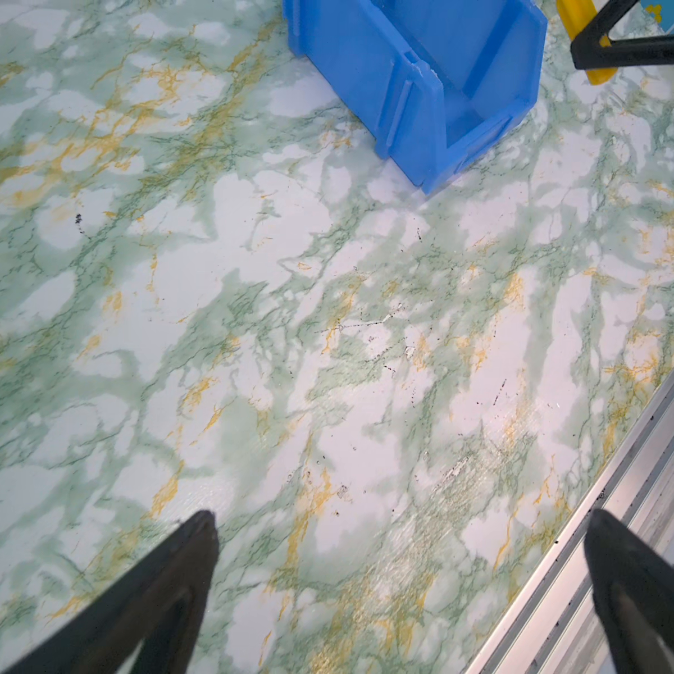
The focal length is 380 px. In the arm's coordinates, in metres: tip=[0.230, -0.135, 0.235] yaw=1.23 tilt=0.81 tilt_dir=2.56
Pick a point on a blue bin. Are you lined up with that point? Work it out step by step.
Blue bin: pixel (456, 108)
Going straight down, the gripper lands at: (322, 476)
Error right in the picture ≈ 0.127 m
Error up in the picture ≈ 0.356 m
Picture right, in the arm's axes = (cos(yaw), sin(yaw)) = (cos(1.23), sin(1.23)) = (0.334, 0.942)
Picture up, in the arm's axes = (-sin(yaw), cos(yaw)) = (-0.942, 0.334)
Move = error right × picture right + error up × picture up = 0.127 × (0.334, 0.942) + 0.356 × (-0.942, 0.334) = (-0.293, 0.239) m
Goal = tip + move = (0.230, -0.135) + (-0.293, 0.239) = (-0.063, 0.104) m
Distance to move = √((-0.293)² + 0.239²) = 0.378 m
Lined up (within 0.02 m)? 0.378 ≥ 0.02, so no
